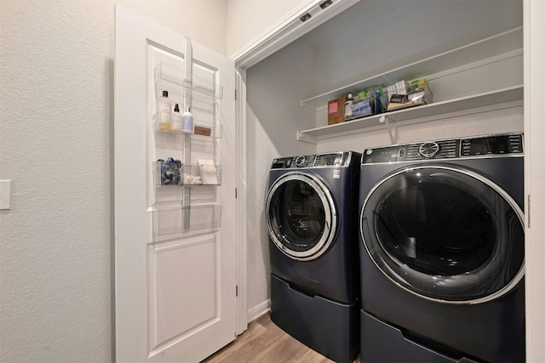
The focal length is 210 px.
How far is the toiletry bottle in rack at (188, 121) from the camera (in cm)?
123.4
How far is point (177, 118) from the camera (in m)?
1.225
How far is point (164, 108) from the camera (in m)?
1.183
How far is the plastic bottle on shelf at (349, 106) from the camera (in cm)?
200.4
